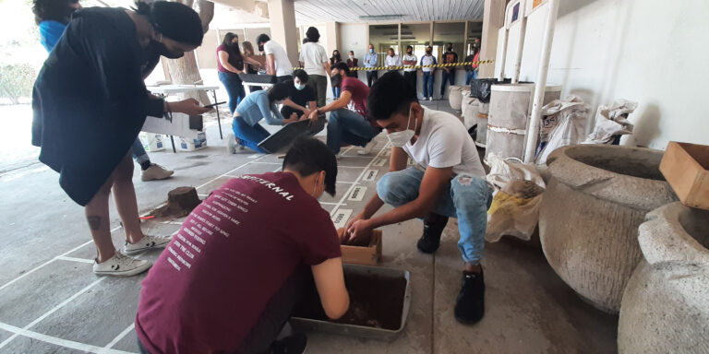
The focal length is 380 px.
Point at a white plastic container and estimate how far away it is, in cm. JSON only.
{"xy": [511, 117], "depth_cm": 276.9}
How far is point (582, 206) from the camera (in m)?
1.29
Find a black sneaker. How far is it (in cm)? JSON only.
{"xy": [471, 299], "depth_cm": 147.3}
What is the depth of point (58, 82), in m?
1.49
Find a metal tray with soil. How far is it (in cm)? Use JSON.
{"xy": [365, 304], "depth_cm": 154.9}
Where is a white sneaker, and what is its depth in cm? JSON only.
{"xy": [121, 265], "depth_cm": 177.4}
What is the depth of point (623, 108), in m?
1.96
